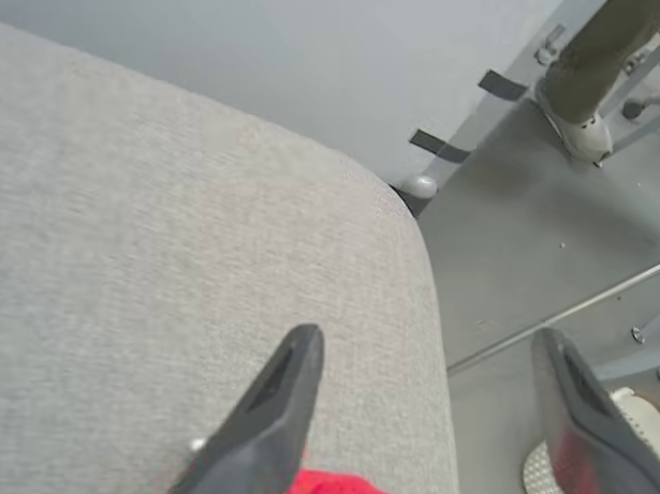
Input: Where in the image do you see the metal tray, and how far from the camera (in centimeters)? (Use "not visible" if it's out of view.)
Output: not visible
Input: The floor at x=504, y=229 closer than 80 cm to the lens? (Use "not visible" if it's out of view.)
Output: no
Input: Give me the range from the camera to point x=226, y=56. A rough figure will do. Reply in plain English.
Output: Depth: 52 cm.
